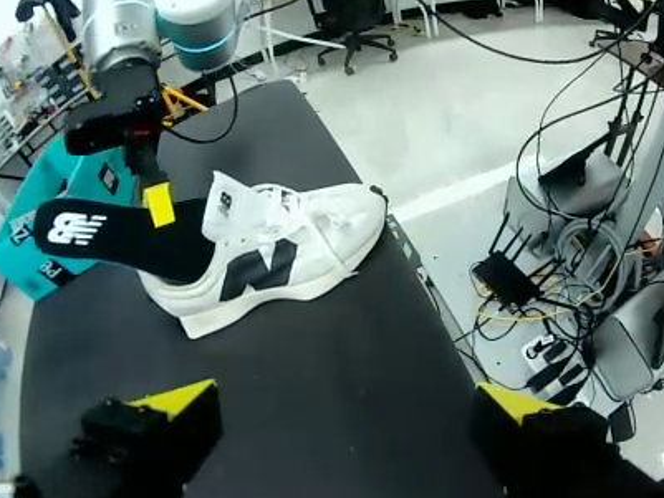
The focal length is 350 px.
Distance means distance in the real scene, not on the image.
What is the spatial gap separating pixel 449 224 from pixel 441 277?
0.320 metres

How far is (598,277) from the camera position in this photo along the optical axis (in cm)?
85.7

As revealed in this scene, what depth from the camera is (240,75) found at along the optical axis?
9.778 feet

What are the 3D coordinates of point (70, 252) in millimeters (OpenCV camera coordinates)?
(-259, 0, 274)

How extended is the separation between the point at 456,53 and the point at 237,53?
199.4 centimetres

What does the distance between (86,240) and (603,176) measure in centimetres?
131.7

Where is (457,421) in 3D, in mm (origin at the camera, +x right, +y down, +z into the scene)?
(113, 154, 271)

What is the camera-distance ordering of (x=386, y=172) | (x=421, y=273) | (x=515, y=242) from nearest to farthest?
(x=515, y=242), (x=421, y=273), (x=386, y=172)

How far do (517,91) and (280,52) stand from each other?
2264 mm

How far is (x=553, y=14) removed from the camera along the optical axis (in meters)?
2.808

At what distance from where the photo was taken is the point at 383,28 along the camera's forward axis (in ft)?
9.688

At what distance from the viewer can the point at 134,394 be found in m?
0.362

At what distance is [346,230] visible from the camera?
0.373 m

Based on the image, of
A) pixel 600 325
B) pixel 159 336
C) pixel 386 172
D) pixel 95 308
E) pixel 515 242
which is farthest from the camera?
pixel 386 172

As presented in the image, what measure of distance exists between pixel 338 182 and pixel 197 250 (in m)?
0.238

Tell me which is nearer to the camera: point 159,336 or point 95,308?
point 159,336

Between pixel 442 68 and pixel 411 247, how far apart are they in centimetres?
167.5

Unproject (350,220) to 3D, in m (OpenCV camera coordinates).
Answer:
(0.020, -0.030, 0.374)

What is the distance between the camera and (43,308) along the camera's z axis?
1.703ft

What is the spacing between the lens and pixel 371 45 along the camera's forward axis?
96.92 inches

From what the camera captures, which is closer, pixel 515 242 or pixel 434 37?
pixel 515 242

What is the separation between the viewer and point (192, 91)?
295.3 centimetres

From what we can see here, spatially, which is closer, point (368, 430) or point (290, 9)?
point (368, 430)
